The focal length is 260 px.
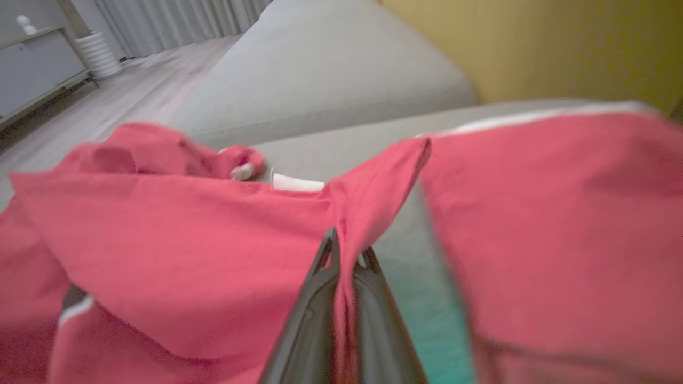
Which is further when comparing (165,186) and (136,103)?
(136,103)

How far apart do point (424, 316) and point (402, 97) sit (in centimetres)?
36.7

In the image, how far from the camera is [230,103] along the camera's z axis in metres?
0.44

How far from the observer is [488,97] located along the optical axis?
438 millimetres

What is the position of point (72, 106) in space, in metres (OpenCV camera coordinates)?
(-2.065, -0.824, 1.918)

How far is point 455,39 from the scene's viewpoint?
50.9 centimetres

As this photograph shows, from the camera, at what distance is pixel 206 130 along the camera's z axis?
1.401 feet

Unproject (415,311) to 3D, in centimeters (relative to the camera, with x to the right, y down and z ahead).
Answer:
(3.8, 5.0, 13.3)

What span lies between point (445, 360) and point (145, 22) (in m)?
3.96

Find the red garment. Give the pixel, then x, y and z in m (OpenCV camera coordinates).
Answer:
[203, 256], at (-0.065, 0.020, 0.122)

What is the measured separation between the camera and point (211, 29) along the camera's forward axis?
2813mm

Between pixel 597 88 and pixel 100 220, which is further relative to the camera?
pixel 597 88

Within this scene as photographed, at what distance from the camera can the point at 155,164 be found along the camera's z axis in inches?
6.76

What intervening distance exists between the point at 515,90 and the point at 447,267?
38.8cm

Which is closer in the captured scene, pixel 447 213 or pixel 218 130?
pixel 447 213

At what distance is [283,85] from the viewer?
447 mm

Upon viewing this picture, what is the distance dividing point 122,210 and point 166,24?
3751 millimetres

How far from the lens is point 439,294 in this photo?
13.7 centimetres
